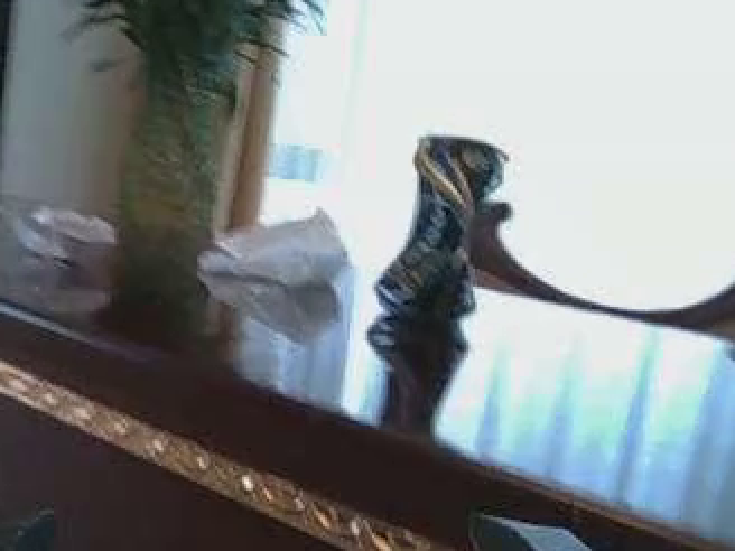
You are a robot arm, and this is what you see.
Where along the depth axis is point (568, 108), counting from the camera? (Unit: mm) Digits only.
2602
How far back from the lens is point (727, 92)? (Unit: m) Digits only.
2.400
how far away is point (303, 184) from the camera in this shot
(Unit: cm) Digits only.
308.5
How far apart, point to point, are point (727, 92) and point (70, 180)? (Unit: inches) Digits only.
82.7
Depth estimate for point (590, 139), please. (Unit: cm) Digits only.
256.7
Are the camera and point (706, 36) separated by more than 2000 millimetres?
yes
